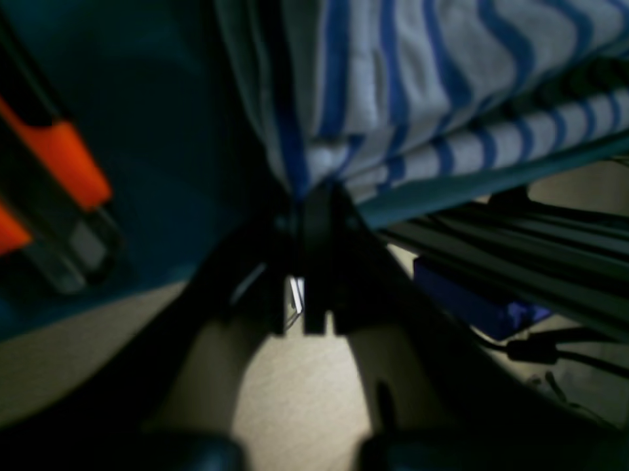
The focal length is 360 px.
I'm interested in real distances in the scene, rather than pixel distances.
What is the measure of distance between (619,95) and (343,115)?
0.15 meters

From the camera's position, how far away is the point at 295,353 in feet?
3.04

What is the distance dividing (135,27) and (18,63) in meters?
0.03

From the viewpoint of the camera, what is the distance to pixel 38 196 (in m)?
0.08

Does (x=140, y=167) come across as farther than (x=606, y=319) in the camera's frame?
No

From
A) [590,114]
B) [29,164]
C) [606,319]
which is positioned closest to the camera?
[29,164]

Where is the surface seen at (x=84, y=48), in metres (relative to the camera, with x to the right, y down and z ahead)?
(-0.055, -0.045, 0.085)

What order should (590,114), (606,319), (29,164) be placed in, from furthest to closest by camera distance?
(606,319)
(590,114)
(29,164)

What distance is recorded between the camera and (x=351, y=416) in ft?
3.60

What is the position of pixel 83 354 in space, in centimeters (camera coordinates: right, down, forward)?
(-57.1, 29.5, 86.6)

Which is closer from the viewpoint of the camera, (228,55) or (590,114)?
(228,55)

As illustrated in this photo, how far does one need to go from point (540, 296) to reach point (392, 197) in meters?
0.24

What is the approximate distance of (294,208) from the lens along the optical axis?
100 millimetres

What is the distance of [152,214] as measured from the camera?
0.334ft

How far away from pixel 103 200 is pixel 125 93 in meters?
0.03

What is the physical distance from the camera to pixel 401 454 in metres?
0.04

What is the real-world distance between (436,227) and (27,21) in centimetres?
36.8

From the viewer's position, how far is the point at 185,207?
0.10m

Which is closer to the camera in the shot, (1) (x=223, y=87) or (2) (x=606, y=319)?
(1) (x=223, y=87)

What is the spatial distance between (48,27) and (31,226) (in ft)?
0.15

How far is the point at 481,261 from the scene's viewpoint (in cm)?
34.5

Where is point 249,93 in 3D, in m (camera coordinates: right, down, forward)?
(-0.018, -0.039, 0.098)

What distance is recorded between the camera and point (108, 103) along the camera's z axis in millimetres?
90
